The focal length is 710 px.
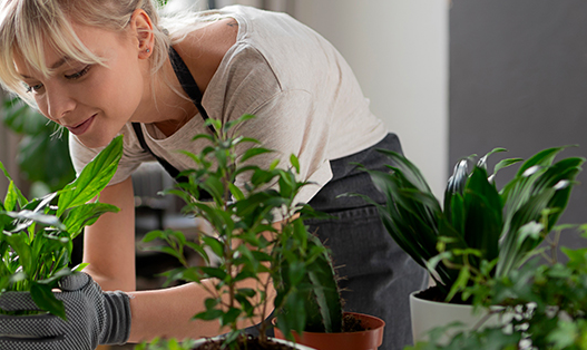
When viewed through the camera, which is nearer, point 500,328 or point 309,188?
point 500,328

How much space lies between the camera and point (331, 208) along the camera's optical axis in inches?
48.7

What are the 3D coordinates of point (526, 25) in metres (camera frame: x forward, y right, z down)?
(2.09, 0.65, -0.43)

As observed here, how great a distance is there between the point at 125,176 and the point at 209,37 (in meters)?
0.29

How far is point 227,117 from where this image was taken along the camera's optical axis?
98 cm

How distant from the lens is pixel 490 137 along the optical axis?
2.21 meters

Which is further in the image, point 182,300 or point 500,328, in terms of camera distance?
point 182,300

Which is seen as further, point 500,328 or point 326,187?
point 326,187

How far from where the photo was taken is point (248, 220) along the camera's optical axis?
1.92 ft

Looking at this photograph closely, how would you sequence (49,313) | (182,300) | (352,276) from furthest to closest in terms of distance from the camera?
(352,276) > (182,300) > (49,313)

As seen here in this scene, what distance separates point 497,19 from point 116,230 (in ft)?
4.75

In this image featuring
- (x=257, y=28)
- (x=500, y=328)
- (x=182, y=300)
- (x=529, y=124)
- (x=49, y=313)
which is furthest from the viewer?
(x=529, y=124)

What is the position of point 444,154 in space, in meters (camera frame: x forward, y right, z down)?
(2.55, 0.52, -0.07)

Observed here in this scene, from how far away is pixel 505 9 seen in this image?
7.01 ft

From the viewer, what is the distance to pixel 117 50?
96 cm

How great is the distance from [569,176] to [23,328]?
20.4 inches

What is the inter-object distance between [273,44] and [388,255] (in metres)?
0.42

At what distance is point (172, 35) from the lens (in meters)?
1.12

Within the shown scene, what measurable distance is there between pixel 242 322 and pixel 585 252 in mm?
277

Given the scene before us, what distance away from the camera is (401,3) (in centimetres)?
275

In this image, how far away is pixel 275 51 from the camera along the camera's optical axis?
0.99 meters

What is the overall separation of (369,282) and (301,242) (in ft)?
2.11

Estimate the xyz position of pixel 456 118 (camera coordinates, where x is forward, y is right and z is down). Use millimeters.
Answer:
(2291, 504, -178)
